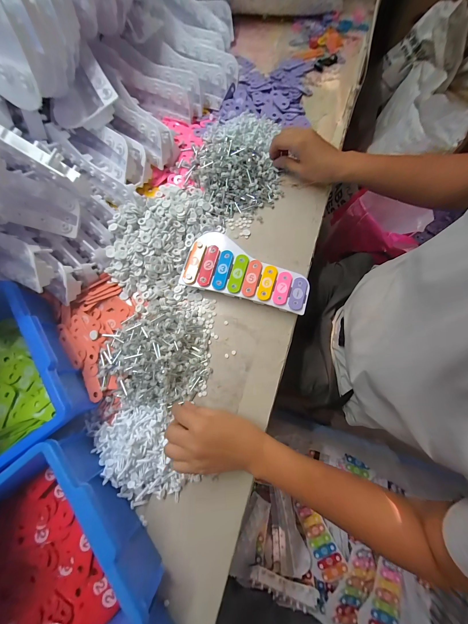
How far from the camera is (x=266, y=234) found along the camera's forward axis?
17.90 inches

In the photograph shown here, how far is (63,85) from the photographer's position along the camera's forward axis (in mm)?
365

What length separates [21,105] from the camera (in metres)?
0.35

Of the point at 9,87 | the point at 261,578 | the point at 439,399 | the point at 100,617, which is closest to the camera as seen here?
the point at 439,399

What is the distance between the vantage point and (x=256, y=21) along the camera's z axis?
0.69 metres

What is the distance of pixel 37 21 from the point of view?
11.82 inches

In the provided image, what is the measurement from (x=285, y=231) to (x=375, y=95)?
0.93 m

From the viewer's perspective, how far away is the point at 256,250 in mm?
444

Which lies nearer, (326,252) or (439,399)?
(439,399)

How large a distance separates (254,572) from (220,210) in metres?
1.04

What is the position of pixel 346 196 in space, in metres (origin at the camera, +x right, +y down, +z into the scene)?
(0.426, -0.440, 0.845)

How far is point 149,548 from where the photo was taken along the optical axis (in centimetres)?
32.2

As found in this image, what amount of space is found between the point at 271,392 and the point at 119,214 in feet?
1.35

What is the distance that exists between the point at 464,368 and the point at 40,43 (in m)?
0.65

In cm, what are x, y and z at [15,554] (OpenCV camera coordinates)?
(-30.2, 33.5, 30.8)

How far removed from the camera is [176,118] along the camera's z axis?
51.8 cm

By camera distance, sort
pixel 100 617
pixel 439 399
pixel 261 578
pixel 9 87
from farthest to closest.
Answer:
pixel 261 578 → pixel 9 87 → pixel 100 617 → pixel 439 399

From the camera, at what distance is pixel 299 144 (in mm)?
401

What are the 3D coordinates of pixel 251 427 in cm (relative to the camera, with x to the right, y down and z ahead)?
(2.5, 16.7, 32.2)

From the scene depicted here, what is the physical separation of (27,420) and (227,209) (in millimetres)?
515

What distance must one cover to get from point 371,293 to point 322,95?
0.54 meters

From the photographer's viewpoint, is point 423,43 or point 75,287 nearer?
point 75,287

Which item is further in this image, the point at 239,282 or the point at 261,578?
the point at 261,578
